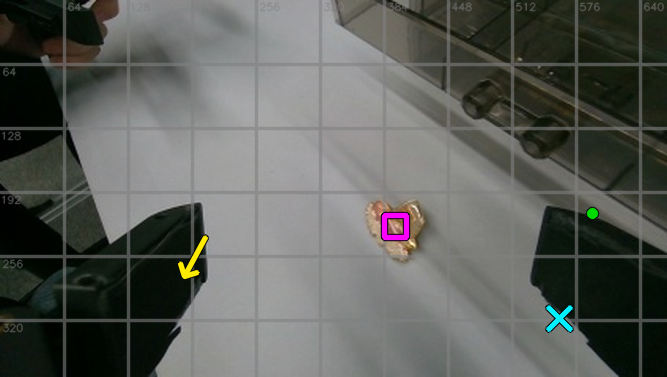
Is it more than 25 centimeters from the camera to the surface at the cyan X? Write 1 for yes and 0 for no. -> 0
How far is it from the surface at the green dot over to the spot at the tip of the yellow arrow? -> 19.8 centimeters.
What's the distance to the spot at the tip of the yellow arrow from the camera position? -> 6.9 centimeters.
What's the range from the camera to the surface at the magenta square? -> 18.9 centimeters.
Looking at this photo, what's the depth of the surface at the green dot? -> 17.7 centimeters.
